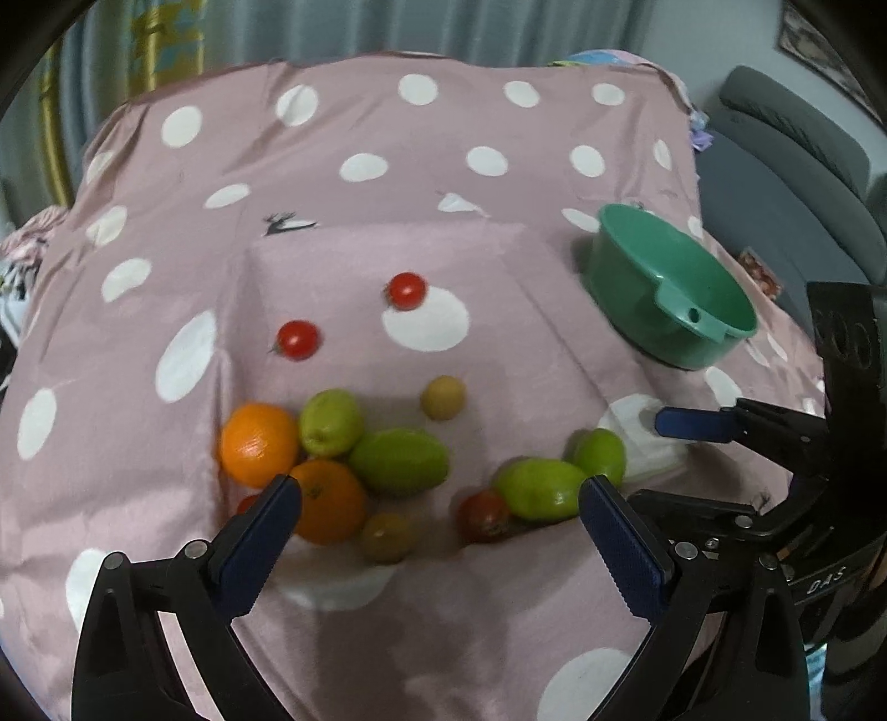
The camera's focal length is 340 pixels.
From where the picture was taken, the green bowl is about 8.3 inches away.
The green fruit @ <398, 461> has a width of 1.4 inches.
Between the green fruit @ <398, 461> and the pink polka-dot cloth, the greater distance from the camera belongs to the pink polka-dot cloth.
Based on the photo, the length of the green fruit @ <398, 461> is estimated at 2.0 inches.
Straight-line distance, the green bowl @ <666, 294> to the pink polka-dot cloth @ <248, 201>: 18.8 inches.
